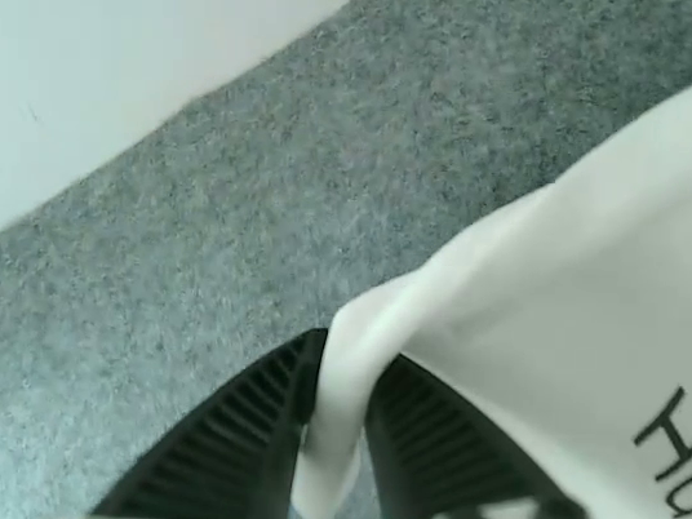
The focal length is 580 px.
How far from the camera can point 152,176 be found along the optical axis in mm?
340

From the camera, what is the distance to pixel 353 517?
0.244 meters

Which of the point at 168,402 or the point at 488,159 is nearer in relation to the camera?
the point at 488,159

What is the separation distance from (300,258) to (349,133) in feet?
0.224

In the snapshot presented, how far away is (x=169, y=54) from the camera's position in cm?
31.6

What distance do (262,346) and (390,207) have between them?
0.090 metres

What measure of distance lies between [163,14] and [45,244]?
6.24 inches

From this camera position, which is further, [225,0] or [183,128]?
[183,128]

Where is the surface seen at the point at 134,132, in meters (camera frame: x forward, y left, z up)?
(0.347, 0.124, 0.075)

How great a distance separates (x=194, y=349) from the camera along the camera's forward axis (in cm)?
29.8

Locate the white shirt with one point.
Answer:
(628, 260)

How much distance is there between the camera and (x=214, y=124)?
1.087 feet

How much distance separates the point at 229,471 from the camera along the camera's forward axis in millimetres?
90

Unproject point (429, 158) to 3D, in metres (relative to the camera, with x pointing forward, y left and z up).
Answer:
(0.272, -0.039, 0.048)

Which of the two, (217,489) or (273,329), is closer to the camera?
(217,489)

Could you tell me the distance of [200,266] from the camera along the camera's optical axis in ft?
1.015

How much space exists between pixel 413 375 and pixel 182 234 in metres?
0.230

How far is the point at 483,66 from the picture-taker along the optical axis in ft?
0.895
